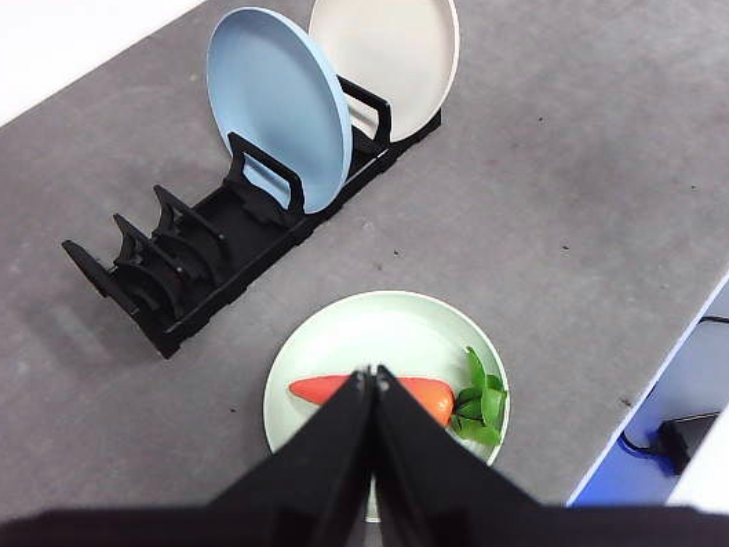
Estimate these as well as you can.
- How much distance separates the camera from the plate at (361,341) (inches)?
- 22.3 in
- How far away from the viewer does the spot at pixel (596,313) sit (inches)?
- 22.2 in
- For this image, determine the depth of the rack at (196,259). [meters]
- 0.620 m
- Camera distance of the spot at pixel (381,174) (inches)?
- 27.2 in
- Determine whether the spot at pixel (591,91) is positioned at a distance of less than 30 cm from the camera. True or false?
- false
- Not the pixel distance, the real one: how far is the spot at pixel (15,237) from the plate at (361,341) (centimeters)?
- 41.0 cm
